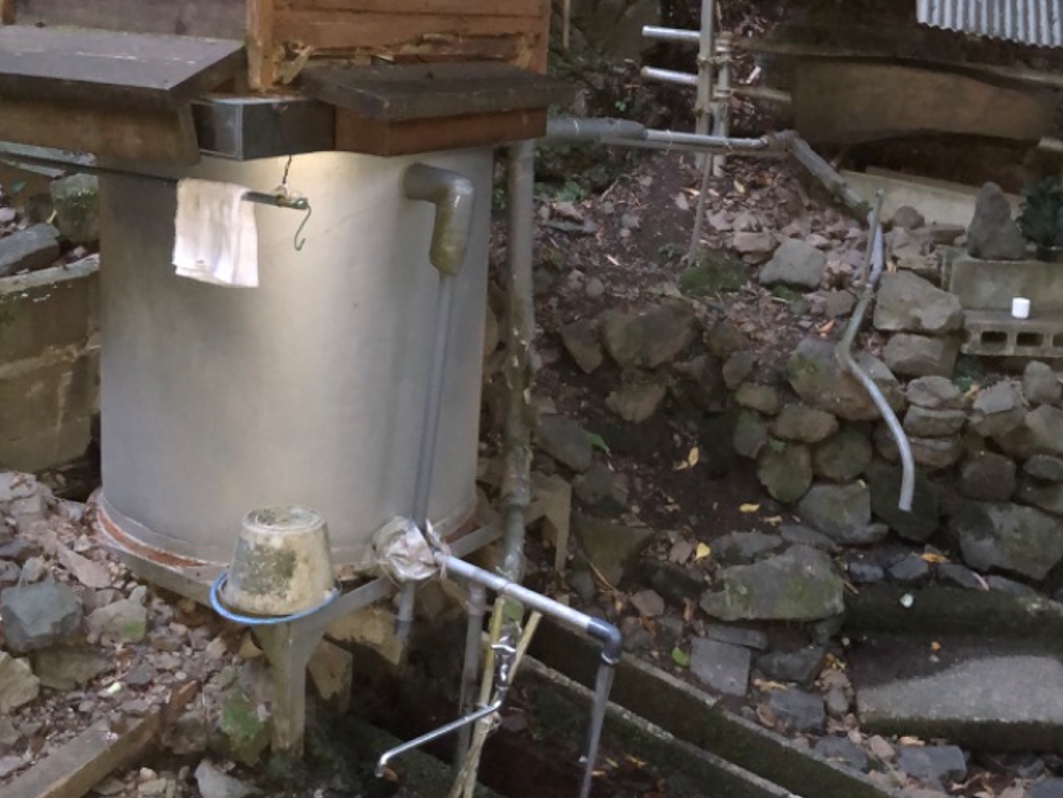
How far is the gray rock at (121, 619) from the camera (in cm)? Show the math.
Endpoints: (86, 621), (149, 621)
Real size ~ 26.0 cm
Apparent size = 149 - 86 = 63 px
Focal length ~ 1200 px
Distance from the camera = focal length * real size / apparent size = 1200 * 26.0 / 63 = 495.2 cm
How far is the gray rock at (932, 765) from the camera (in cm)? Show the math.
Endpoints: (895, 762), (967, 766)
Real size ~ 37.0 cm
Apparent size = sqrt((967 - 895)**2 + (766 - 762)**2) = 72 px
Distance from the camera = focal length * real size / apparent size = 1200 * 37.0 / 72 = 616.7 cm
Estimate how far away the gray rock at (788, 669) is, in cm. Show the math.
Endpoints: (759, 667), (824, 660)
Real size ~ 36.8 cm
Apparent size = sqrt((824 - 759)**2 + (667 - 660)**2) = 65 px
Distance from the camera = focal length * real size / apparent size = 1200 * 36.8 / 65 = 679.4 cm
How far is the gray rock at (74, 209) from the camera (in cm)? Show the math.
Endpoints: (74, 174), (75, 245)
Real size ~ 36.5 cm
Apparent size = sqrt((75 - 74)**2 + (245 - 174)**2) = 71 px
Distance from the camera = focal length * real size / apparent size = 1200 * 36.5 / 71 = 616.9 cm
